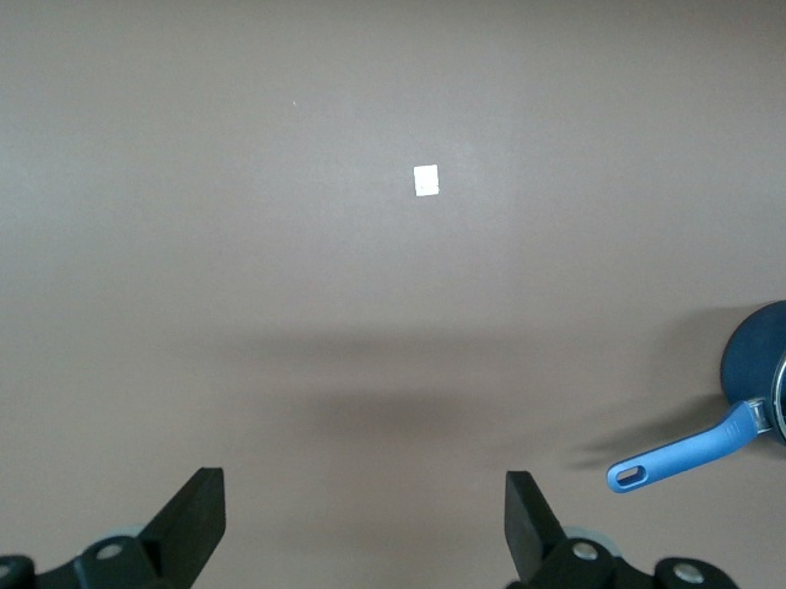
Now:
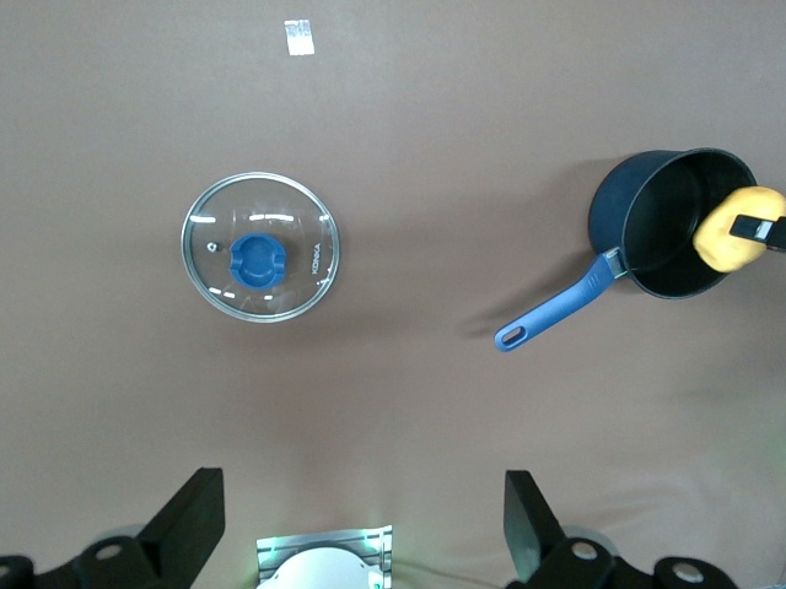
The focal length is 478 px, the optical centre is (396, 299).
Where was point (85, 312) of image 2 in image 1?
[197, 424]
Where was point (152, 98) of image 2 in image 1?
[289, 231]
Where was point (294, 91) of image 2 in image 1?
[417, 227]
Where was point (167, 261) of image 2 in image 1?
[279, 380]
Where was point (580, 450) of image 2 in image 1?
out of view
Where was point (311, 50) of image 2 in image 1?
[436, 191]
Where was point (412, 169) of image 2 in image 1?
[527, 303]
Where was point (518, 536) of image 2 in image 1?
on the gripper
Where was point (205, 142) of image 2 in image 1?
[330, 271]
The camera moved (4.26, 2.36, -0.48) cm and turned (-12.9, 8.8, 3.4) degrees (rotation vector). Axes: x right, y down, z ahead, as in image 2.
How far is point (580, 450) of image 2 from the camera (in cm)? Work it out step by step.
Same point in image 1: out of view, so can't triangulate
Depth ≈ 71.7 cm
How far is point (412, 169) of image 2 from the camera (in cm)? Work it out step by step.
Same point in image 1: (527, 303)
Lens distortion: small
Corrected for the turn = (527, 303) rotated by (12.9, -8.8, -3.4) degrees = (450, 189)
Disparity in x = 450 - 412 = 38 px
Pixels from centre = 450 - 396 = 54 px
Depth = (focal length × move right - pixels from centre × move ahead) / disparity = (478 × 4.26 - 54 × (-0.48)) / 38 = (2036.28 - (-25.92)) / 38 = 2062.2 / 38 = 54.3 cm
